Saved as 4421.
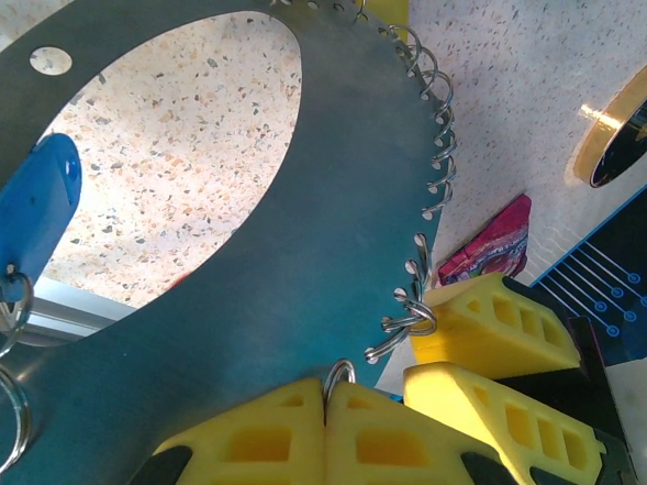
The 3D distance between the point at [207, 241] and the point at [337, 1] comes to 4.8 in.
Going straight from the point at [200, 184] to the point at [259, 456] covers 5.5 in.
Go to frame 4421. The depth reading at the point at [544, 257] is 25.5 in.
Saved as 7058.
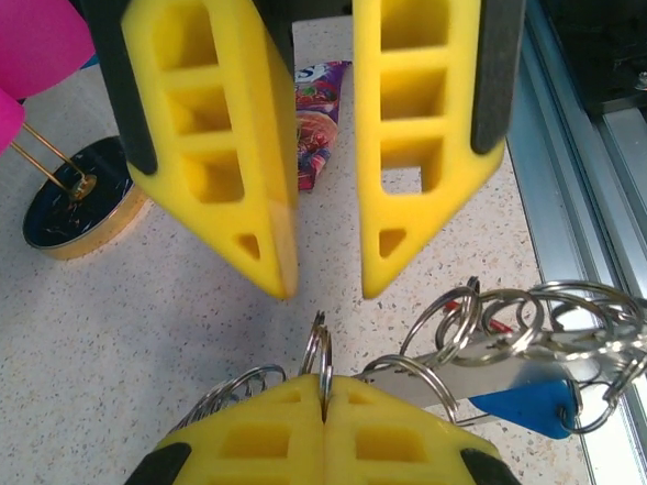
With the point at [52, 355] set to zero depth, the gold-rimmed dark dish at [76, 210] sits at 2.9 in.
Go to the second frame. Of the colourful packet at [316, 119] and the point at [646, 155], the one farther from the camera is the colourful packet at [316, 119].
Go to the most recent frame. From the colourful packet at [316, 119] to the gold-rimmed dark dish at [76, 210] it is 10.4 in.
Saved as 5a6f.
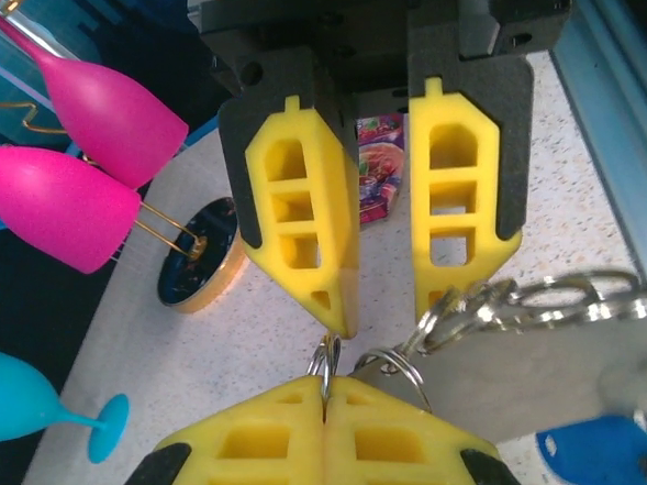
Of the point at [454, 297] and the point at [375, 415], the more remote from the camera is the point at [454, 297].
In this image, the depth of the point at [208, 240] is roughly 20.4 in.
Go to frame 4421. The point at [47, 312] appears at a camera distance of 7.5 in.
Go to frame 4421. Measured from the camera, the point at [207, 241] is 8.4 in away.
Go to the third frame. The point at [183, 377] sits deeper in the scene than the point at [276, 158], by 13.0 in.
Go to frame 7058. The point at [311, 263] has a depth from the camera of 12.5 in.
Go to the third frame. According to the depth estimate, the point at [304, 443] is 2.6 in from the camera.
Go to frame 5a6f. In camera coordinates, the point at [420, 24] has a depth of 3.6 in.
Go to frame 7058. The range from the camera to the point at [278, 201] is 3.5 in.
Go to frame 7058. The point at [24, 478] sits 11.8 in from the camera.
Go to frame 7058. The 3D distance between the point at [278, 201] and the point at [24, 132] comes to 28.5 in.
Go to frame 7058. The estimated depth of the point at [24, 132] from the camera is 25.1 in.
